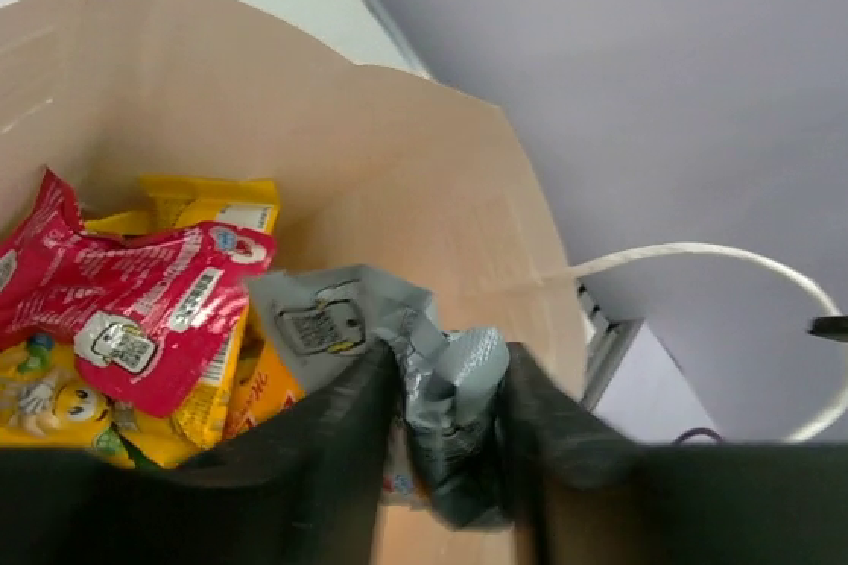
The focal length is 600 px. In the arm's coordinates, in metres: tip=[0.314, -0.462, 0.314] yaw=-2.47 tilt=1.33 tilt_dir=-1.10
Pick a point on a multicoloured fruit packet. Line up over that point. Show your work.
Multicoloured fruit packet: pixel (46, 406)
Spot straight below the gripper: (233, 423)
Error right in the image: about -0.070 m
Error up in the image: about 0.001 m
Image right, in the arm's axes = (cos(yaw), sin(yaw)) = (cos(-2.47), sin(-2.47)) = (-0.783, -0.622)
Image up, in the arm's axes = (-sin(yaw), cos(yaw)) = (0.622, -0.783)
Move = error right * image right + error up * image up = -0.070 * (-0.783, -0.622) + 0.001 * (0.622, -0.783) = (0.055, 0.043) m
Target = tip + move = (0.314, -0.462) + (0.055, 0.043) = (0.369, -0.419) m
Distance to move = sqrt(0.055^2 + 0.043^2) = 0.070 m
Lined up before moving (within 0.02 m)? 0.070 >= 0.02, so no
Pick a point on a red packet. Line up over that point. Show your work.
Red packet: pixel (148, 307)
Spot straight below the gripper: (233, 423)
Error right in the image: about -0.046 m
Error up in the image: about 0.039 m
Image right, in the arm's axes = (cos(yaw), sin(yaw)) = (cos(-2.47), sin(-2.47)) = (-0.783, -0.622)
Image up, in the arm's axes = (-sin(yaw), cos(yaw)) = (0.622, -0.783)
Move = error right * image right + error up * image up = -0.046 * (-0.783, -0.622) + 0.039 * (0.622, -0.783) = (0.060, -0.002) m
Target = tip + move = (0.314, -0.462) + (0.060, -0.002) = (0.374, -0.464) m
Distance to move = sqrt(0.060^2 + (-0.002)^2) = 0.060 m
Lined up before moving (within 0.02 m)? 0.060 >= 0.02, so no
